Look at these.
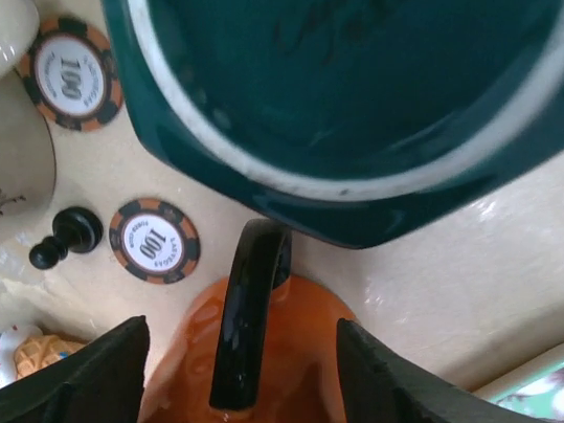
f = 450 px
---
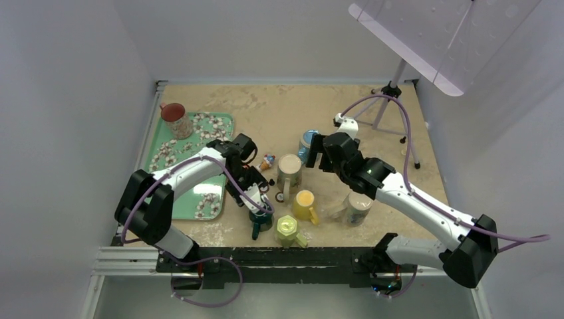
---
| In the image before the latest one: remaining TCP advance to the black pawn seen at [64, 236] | 4.7 cm |
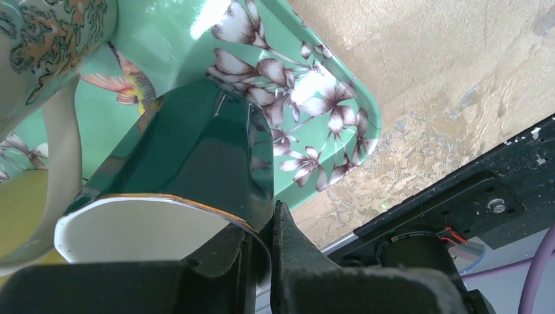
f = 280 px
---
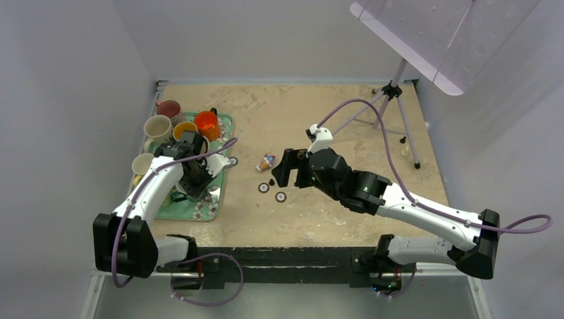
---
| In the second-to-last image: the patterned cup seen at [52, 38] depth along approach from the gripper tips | 2.0 cm |
